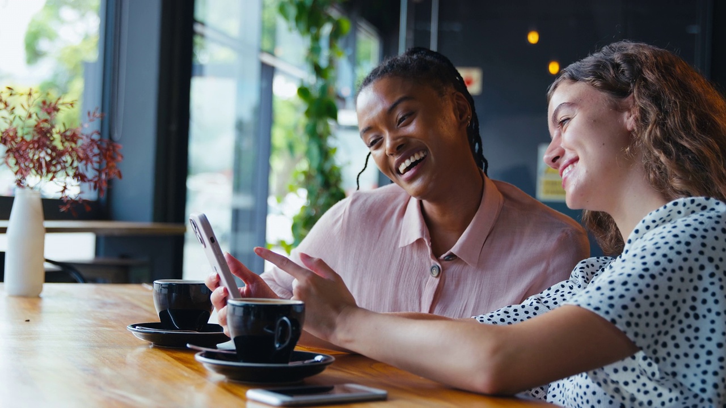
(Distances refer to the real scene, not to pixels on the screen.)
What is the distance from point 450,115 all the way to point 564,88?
624mm

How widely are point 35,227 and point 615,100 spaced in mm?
1449

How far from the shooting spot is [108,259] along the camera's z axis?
3369mm

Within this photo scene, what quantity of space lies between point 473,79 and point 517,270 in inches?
110

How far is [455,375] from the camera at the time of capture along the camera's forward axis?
3.21 ft

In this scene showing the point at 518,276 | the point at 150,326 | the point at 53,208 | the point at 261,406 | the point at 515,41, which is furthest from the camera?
the point at 515,41

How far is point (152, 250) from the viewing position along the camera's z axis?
12.9ft

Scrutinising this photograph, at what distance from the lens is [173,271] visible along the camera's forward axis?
399cm

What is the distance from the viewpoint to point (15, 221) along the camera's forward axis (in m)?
1.90

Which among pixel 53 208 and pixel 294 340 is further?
pixel 53 208

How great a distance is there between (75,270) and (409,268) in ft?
3.55

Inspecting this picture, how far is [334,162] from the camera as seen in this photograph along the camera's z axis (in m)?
4.97

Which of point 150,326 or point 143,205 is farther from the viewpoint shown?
point 143,205

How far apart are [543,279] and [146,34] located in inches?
111

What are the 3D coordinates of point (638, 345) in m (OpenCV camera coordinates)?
(0.36, 0.19, 0.97)

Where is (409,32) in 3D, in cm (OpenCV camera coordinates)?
(28, -104, 452)

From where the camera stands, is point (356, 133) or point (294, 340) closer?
point (294, 340)

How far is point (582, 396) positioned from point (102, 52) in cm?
335

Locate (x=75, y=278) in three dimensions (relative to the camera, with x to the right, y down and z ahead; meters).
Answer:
(-1.06, 0.28, 2.75)

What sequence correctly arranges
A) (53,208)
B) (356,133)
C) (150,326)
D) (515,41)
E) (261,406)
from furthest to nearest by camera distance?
(356,133), (515,41), (53,208), (150,326), (261,406)

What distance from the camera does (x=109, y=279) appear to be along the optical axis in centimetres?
309

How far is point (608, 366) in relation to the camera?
1.09 meters

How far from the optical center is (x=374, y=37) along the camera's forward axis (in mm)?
6047
